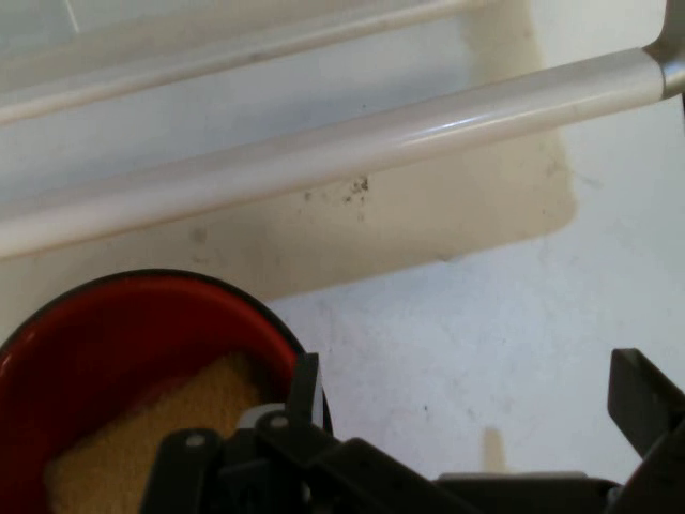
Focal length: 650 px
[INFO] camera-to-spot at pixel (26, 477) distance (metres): 0.27
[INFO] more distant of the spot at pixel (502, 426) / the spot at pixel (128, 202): spot at pixel (502, 426)
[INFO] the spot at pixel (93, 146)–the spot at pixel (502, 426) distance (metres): 0.26
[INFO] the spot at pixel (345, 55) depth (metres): 0.35
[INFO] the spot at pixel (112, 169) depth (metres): 0.35
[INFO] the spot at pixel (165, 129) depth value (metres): 0.35
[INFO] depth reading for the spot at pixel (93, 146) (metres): 0.35
